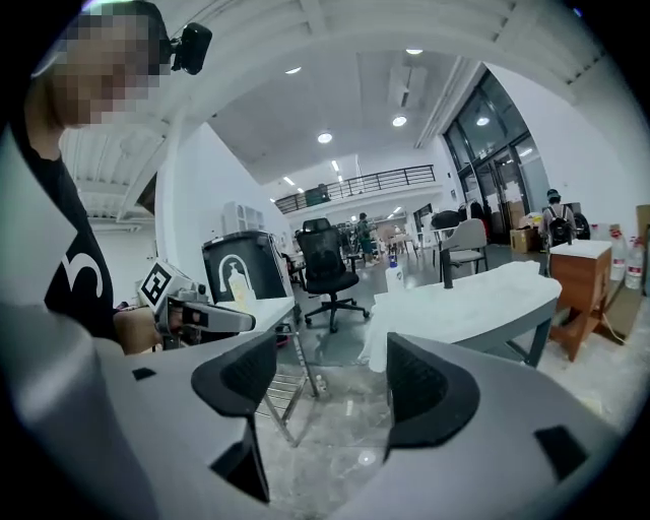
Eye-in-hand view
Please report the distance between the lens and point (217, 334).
0.19 m.
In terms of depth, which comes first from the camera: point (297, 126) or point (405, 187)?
Point (297, 126).
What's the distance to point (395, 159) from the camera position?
6.03 m.
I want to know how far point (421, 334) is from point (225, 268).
1.40 m.
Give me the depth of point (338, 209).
6.74 m.
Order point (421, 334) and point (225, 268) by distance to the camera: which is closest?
Point (421, 334).
